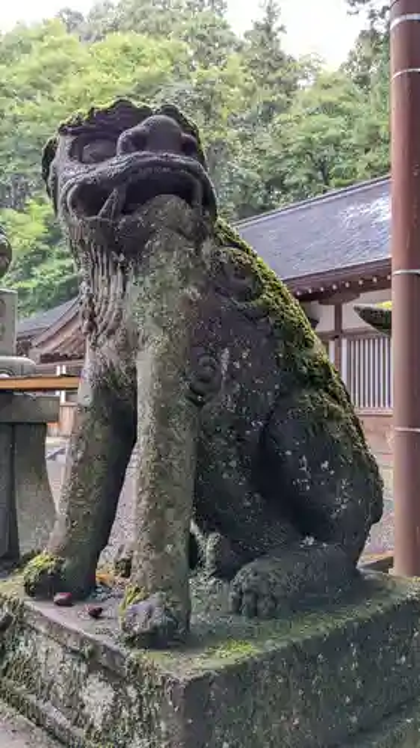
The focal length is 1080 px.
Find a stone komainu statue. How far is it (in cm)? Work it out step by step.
Pixel: (192, 392)
Endpoints: (115, 105), (254, 612)
Span in pixels = sqrt((254 - 115)^2 + (612 - 105)^2) = 526 px
Real span: about 90.0 cm
Distance from the camera = focal length * real span / span in pixels = 1080 * 90.0 / 526 = 184.8 cm
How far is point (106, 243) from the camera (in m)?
1.771
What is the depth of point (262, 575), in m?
1.800
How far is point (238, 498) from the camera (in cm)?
190.3
